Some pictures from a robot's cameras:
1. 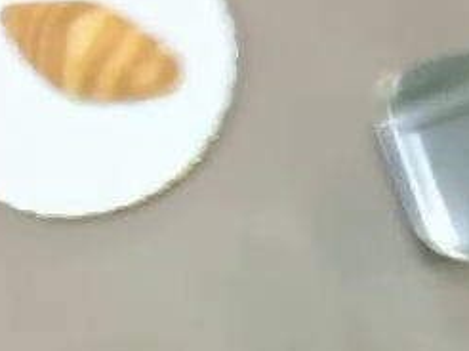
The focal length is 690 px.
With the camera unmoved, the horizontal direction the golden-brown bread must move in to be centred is right.
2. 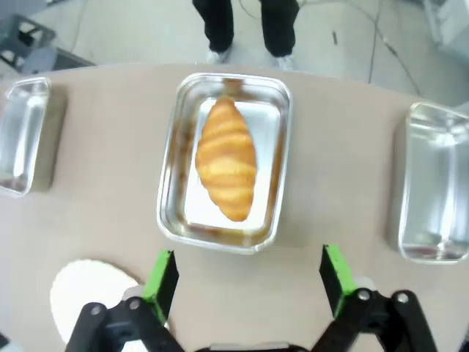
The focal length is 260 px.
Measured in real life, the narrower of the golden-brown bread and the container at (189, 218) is the golden-brown bread.
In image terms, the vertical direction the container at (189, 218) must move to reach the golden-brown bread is up.
